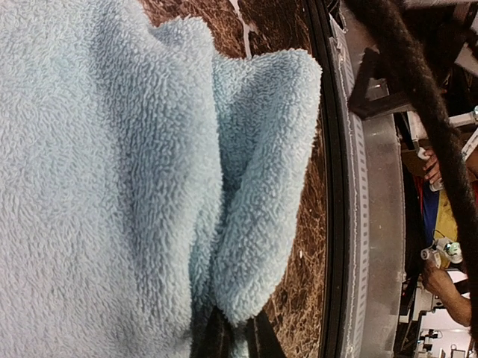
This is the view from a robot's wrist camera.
To bring the tool in line with the light blue towel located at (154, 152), nudge it left.
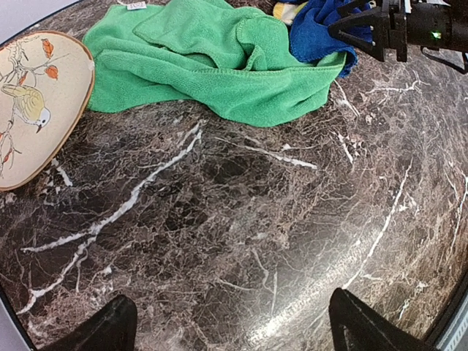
To bring the tool in line with the green towel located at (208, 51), nudge it left.
